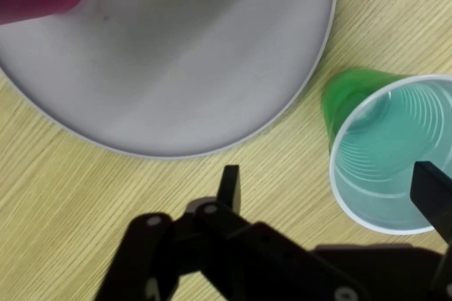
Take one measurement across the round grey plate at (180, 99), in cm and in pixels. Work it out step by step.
Actual size ≈ 24.5 cm
Edge pixels: (3, 72), (312, 72)
Apparent size = 312 - 3 = 309 px
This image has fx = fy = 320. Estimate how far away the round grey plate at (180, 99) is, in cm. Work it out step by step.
Distance = focal length · actual size / apparent size = 320 · 24.5 / 309 = 25.4 cm
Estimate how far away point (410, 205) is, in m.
0.193
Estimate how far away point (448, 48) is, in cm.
25.8
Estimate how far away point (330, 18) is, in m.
0.240
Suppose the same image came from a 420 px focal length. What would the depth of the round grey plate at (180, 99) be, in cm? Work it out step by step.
Distance = focal length · actual size / apparent size = 420 · 24.5 / 309 = 33.3 cm
